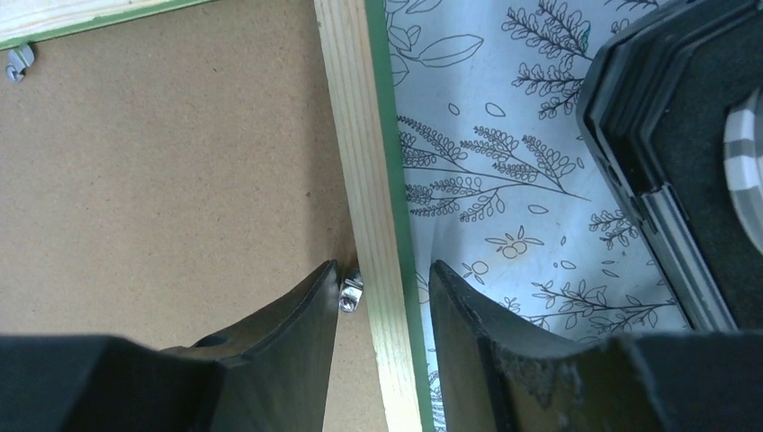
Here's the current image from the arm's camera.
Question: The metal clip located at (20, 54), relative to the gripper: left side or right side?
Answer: left

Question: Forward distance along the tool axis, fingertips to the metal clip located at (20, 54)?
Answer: 0.075 m

